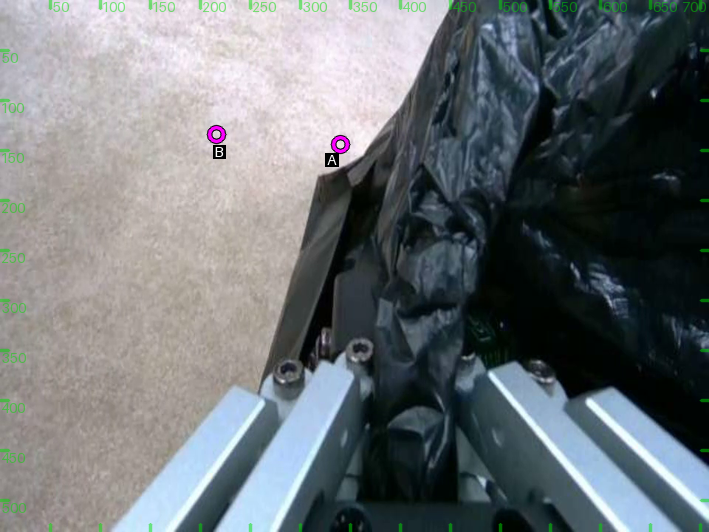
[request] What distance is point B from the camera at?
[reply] Approx. 64.8 centimetres
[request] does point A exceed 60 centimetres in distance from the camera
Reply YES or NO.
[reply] YES
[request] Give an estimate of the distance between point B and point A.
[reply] Approx. 24.4 centimetres
